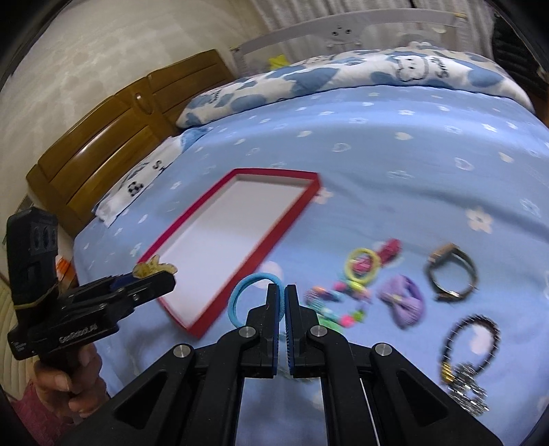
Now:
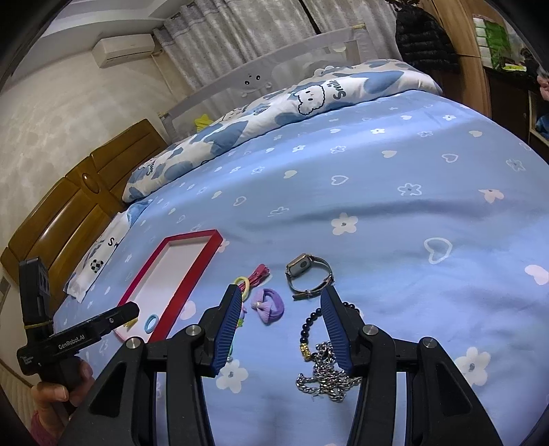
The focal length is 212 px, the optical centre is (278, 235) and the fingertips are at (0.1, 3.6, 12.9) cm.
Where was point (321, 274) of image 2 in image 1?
[461, 273]
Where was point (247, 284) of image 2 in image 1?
[376, 262]
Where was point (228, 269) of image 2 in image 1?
[335, 230]
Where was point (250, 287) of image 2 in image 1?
[379, 267]
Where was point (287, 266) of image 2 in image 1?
[434, 254]
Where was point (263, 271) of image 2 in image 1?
[396, 249]
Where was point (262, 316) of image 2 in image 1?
[401, 317]
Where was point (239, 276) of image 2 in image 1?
[360, 247]
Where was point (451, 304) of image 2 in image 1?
out of view
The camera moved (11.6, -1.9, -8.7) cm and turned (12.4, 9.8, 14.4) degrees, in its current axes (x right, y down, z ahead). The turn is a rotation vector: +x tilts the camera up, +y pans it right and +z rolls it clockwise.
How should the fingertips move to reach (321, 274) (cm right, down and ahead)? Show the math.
Same point in image 1: (461, 273)
Lens distortion: too large to triangulate
Estimated depth ≈ 26.4 cm
Right of the camera ≈ 5.5 cm
Down from the camera ≈ 5.0 cm
From the fingertips = (right, down, depth) - fingertips = (5.5, 5.0, 26.4) - (0.1, 3.6, 12.9) = (5.4, 1.4, 13.5) cm
Between the fingers? no
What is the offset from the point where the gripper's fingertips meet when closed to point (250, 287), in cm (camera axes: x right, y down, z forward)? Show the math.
Same point in image 1: (379, 267)
Lens distortion: small
With the camera's turn undone = (379, 267) rotated by (-12.4, -9.8, -14.4) degrees = (351, 290)
Parallax in x = 351 - 250 = 101 px
Pixels from centre = 351 - 278 = 73 px
Depth = (focal length * move right - pixels from centre * move ahead) / parallax = (212 * 11.6 - 73 * (-8.7)) / 101 = (2459.2 - (-635.1)) / 101 = 3094.3 / 101 = 30.6 cm
Right of the camera ≈ -4.2 cm
Down from the camera ≈ 7.8 cm
From the fingertips = (right, down, depth) - fingertips = (-4.2, 7.8, 30.6) - (0.1, 3.6, 12.9) = (-4.3, 4.2, 17.7) cm
Between the fingers? no
